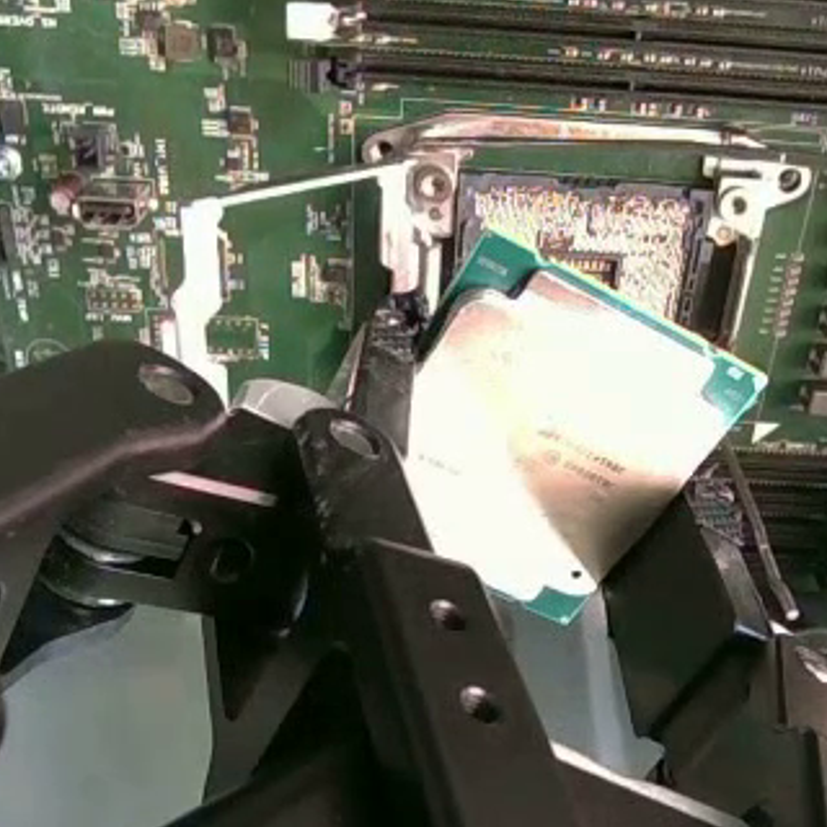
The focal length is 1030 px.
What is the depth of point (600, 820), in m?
0.084
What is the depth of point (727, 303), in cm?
25.0
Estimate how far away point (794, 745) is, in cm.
10.1
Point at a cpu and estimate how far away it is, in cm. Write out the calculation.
Pixel: (582, 427)
Opposite edges: (413, 367), (667, 501)
Span in pixels = √((667 - 413)² + (501 - 367)²) = 287 px
True span ≈ 4.1 cm
Depth = focal length × true span / span in pixels = 1030 × 4.1 / 287 = 14.7 cm
